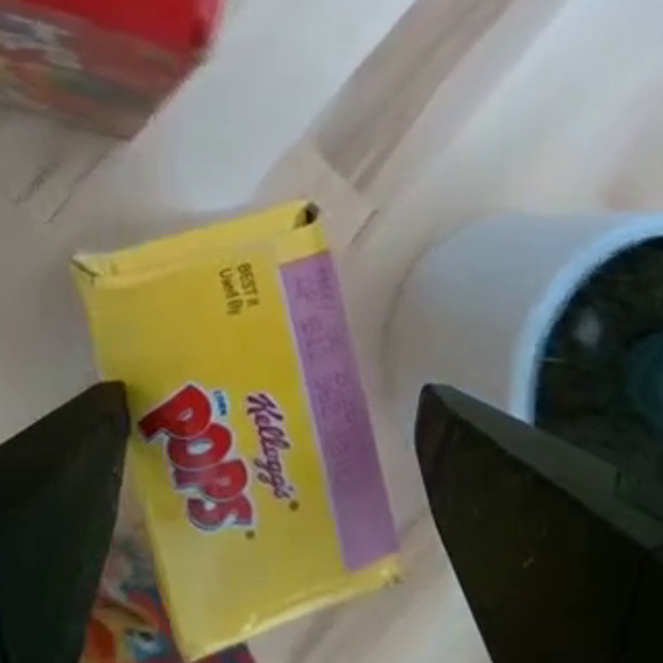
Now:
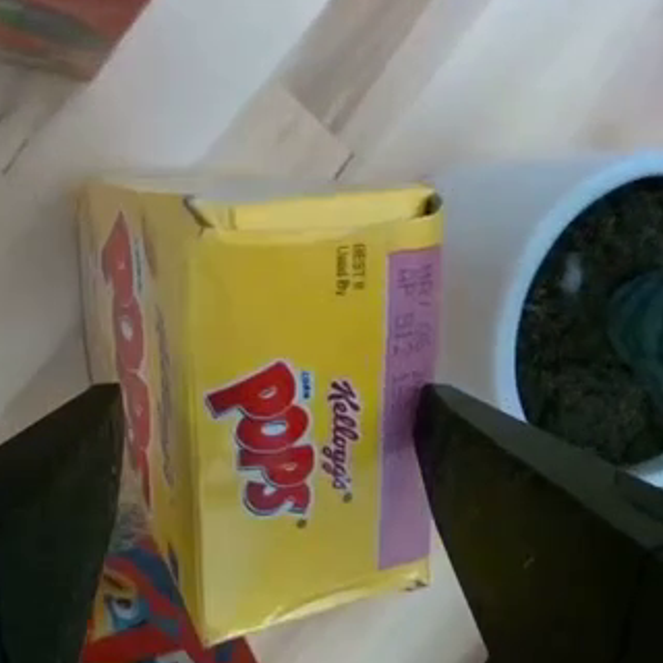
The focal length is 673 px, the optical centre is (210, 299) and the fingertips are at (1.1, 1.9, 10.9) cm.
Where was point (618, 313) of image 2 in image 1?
[635, 368]
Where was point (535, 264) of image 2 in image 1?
[550, 318]
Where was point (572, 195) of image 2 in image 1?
[584, 253]
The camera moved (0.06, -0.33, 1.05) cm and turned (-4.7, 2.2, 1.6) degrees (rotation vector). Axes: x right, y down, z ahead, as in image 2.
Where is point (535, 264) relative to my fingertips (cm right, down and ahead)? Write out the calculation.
In image 1: (550, 318)
Lens distortion: small
Corrected for the turn = (550, 318) rotated by (4.7, -2.2, -1.6) degrees = (518, 254)
Disparity in x = 518 - 535 = -17 px
Pixels from centre = 518 - 210 = 308 px
Depth = (focal length · move right - pixels from centre · move ahead) / disparity = (673 · 0.06 - 308 · 1.05) / (-17) = (40.38 - 323.4) / (-17) = -283.02 / (-17) = 16.6 cm
Right of the camera = (x - centre x) · depth / focal length = (535 - 210) · 16.6 / 673 = 8.0 cm
Down from the camera = (y - centre y) · depth / focal length = (264 - 299) · 16.6 / 673 = -0.9 cm
From the fingertips = (right, down, depth) - fingertips = (8.0, -0.9, 16.6) - (1.1, 1.9, 10.9) = (6.9, -2.8, 5.7) cm
Is that point where the fingertips would close? no
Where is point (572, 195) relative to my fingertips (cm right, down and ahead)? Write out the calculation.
In image 1: (584, 253)
Lens distortion: small
Corrected for the turn = (584, 253) rotated by (4.7, -2.2, -1.6) degrees = (552, 189)
Disparity in x = 552 - 572 = -20 px
Pixels from centre = 552 - 210 = 342 px
Depth = (focal length · move right - pixels from centre · move ahead) / disparity = (673 · 0.06 - 342 · 1.05) / (-20) = (40.38 - 359.1) / (-20) = -318.72 / (-20) = 15.9 cm
Right of the camera = (x - centre x) · depth / focal length = (572 - 210) · 15.9 / 673 = 8.6 cm
Down from the camera = (y - centre y) · depth / focal length = (195 - 299) · 15.9 / 673 = -2.5 cm
From the fingertips = (right, down, depth) - fingertips = (8.6, -2.5, 15.9) - (1.1, 1.9, 10.9) = (7.5, -4.4, 5.0) cm
Is that point where the fingertips would close? no
